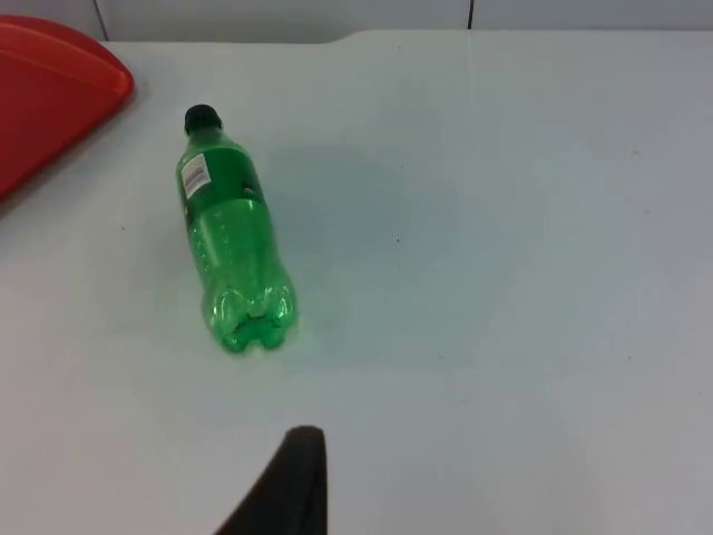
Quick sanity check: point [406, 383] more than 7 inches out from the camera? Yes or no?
yes
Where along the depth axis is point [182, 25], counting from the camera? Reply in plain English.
The distance from the camera to point [182, 25] is 29 inches.
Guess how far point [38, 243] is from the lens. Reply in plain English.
The estimated depth of point [38, 243] from the camera is 21 inches.
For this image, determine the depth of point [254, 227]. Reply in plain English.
The range from the camera to point [254, 227] is 18 inches.
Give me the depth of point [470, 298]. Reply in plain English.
The picture puts point [470, 298] at a depth of 19 inches.
